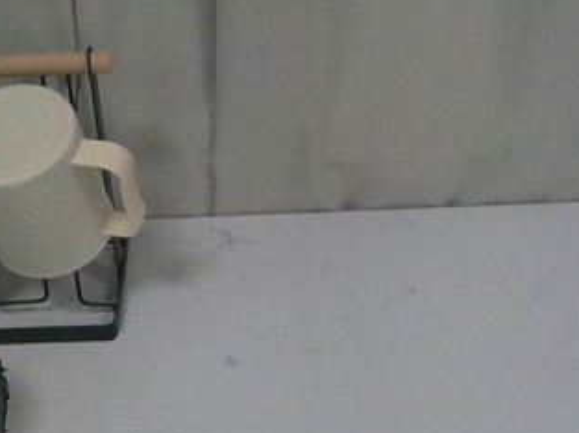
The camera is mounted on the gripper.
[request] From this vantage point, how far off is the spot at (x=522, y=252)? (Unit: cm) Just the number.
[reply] 58.9
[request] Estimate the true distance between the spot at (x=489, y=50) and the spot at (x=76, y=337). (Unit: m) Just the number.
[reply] 0.355
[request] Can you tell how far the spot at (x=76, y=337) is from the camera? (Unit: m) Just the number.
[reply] 0.488
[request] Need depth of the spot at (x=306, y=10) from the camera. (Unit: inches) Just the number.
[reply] 19.9
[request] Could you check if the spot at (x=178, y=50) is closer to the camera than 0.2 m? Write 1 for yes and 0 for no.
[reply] 0
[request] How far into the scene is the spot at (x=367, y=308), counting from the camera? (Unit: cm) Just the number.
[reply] 52.8
